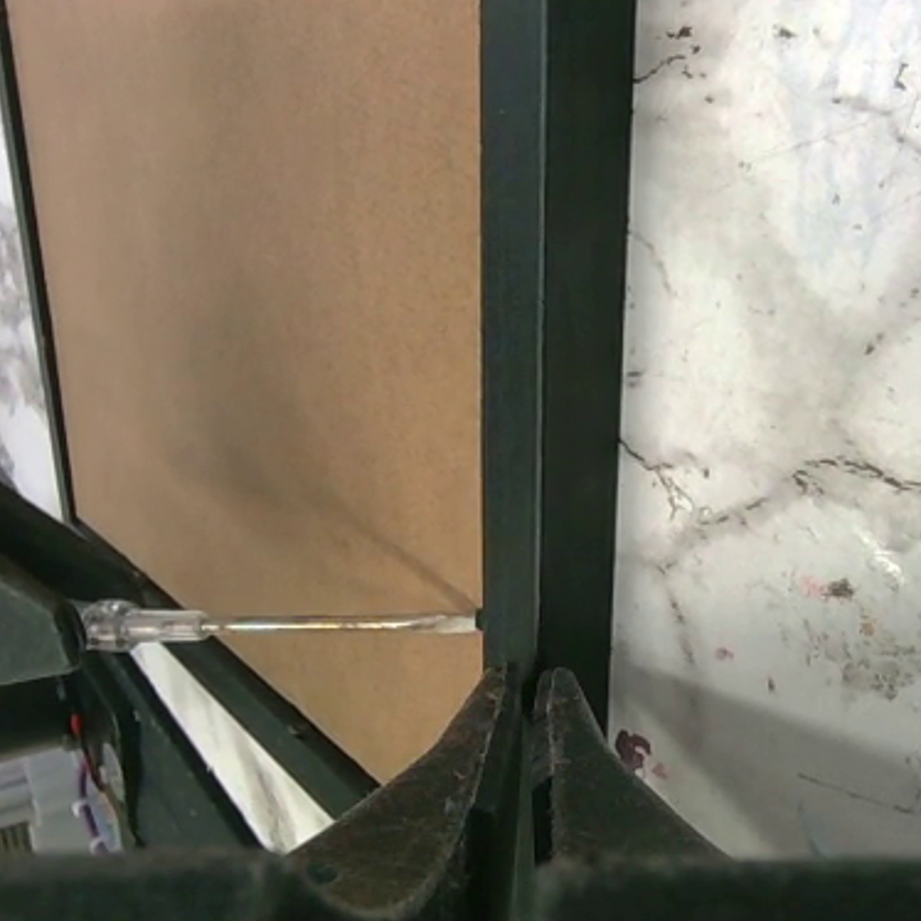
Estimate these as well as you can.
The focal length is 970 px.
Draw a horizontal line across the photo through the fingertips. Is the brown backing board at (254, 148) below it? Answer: No.
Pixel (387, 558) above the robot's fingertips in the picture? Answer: Yes.
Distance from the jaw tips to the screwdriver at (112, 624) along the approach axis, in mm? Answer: 24 mm.
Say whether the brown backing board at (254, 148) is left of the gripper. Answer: Yes.
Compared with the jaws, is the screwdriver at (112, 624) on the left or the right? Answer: Left.
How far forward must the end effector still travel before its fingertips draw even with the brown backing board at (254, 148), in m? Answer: 0.12 m.
